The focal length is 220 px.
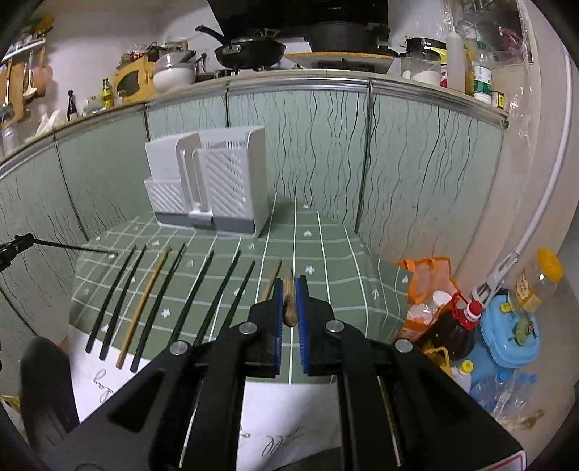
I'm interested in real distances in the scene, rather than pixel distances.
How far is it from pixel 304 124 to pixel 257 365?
64.3 cm

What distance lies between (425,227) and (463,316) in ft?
1.060

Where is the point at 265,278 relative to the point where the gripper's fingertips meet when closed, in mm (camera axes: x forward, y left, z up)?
(186, 32, -31)

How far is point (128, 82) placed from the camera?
813mm

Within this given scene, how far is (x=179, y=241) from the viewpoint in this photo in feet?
1.275

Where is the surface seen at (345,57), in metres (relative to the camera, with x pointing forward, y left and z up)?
(0.585, -0.203, 0.612)

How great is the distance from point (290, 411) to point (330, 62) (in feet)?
3.282

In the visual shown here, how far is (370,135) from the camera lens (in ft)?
1.771

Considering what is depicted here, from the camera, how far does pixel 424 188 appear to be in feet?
1.823

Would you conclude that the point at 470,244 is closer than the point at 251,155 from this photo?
No

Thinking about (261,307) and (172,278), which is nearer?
(261,307)

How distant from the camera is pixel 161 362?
5.6 cm

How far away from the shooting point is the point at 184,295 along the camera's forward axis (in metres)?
0.284

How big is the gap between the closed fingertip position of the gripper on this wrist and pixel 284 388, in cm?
13.4

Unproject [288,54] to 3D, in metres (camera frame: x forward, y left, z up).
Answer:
(0.623, -0.005, 0.642)

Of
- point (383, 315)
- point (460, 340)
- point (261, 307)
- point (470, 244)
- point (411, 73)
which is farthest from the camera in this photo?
point (470, 244)

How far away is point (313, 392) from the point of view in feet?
0.592

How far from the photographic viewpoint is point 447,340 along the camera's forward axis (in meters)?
0.387

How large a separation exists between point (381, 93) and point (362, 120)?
0.097 m

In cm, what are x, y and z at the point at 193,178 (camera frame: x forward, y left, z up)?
(35.2, 16.1, 9.1)

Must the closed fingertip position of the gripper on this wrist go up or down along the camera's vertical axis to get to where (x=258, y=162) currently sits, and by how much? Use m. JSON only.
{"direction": "up", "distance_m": 0.150}

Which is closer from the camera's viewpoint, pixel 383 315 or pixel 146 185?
pixel 383 315

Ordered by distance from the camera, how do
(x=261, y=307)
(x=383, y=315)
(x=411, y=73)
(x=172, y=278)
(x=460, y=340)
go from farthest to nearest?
(x=411, y=73), (x=460, y=340), (x=172, y=278), (x=383, y=315), (x=261, y=307)

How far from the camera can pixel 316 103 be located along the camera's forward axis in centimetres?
55.1

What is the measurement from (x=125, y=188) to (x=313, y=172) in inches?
30.56

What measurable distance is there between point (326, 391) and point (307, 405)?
25 mm

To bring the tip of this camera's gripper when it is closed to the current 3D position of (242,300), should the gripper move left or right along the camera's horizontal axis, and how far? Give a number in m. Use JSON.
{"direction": "left", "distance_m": 0.061}
